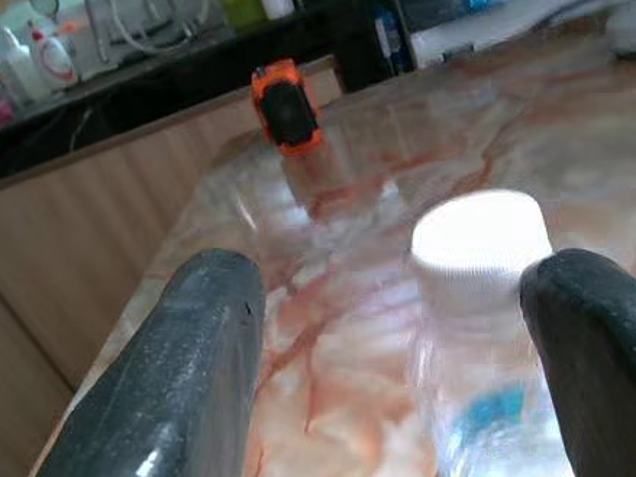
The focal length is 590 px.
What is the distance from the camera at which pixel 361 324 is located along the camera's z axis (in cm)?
32.4

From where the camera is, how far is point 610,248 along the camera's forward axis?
29.9 cm

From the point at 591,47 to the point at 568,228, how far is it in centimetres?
38.1

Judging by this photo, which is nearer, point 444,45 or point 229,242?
point 229,242

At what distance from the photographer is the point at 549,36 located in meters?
0.703

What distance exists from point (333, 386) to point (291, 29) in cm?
91.5

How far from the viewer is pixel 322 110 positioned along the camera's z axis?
0.788 meters

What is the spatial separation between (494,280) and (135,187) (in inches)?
48.06

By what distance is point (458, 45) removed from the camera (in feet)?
3.147

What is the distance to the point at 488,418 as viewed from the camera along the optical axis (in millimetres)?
117

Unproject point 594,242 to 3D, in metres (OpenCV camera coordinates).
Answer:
(0.152, 0.003, 0.308)

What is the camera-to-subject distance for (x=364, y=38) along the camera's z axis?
107.3 cm

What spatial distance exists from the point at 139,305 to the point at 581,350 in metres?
0.418

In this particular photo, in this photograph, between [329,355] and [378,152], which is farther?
[378,152]

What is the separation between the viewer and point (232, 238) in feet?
1.669

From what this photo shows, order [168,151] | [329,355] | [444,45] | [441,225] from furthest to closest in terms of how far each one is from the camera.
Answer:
1. [168,151]
2. [444,45]
3. [329,355]
4. [441,225]

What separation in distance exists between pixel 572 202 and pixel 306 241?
0.193m

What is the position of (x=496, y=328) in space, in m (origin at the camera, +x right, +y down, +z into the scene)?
(0.033, 0.017, 0.104)

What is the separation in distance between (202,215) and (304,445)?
1.220 feet

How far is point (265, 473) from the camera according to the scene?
254mm

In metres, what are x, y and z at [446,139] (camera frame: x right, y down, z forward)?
(0.118, -0.089, 0.526)

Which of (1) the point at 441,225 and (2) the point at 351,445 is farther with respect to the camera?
(2) the point at 351,445

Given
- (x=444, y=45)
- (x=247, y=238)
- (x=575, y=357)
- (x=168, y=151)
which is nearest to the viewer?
(x=575, y=357)
